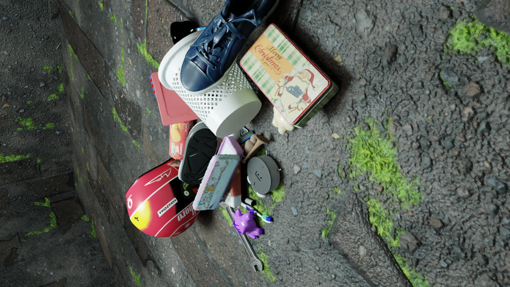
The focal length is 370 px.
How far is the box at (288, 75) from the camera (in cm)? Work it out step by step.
Edge pixels: (253, 44), (319, 110)
Physical span ≈ 18.6 cm
Apparent span = √((319 - 253)² + (110 - 44)²) = 93 px
Depth = focal length × physical span / apparent span = 370 × 18.6 / 93 = 74.0 cm
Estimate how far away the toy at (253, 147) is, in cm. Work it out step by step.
Edge pixels: (242, 162), (268, 140)
Physical span ≈ 8.6 cm
Apparent span = √((268 - 242)² + (162 - 140)²) = 34 px
Depth = focal length × physical span / apparent span = 370 × 8.6 / 34 = 93.6 cm
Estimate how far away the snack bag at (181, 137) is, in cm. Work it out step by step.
Edge pixels: (192, 120), (180, 160)
Physical span ≈ 13.8 cm
Apparent span = √((192 - 180)² + (160 - 120)²) = 42 px
Depth = focal length × physical span / apparent span = 370 × 13.8 / 42 = 121.6 cm
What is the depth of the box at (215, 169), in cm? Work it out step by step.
Edge pixels: (234, 137), (199, 210)
Physical span ≈ 21.2 cm
Apparent span = √((234 - 199)² + (210 - 137)²) = 81 px
Depth = focal length × physical span / apparent span = 370 × 21.2 / 81 = 96.8 cm
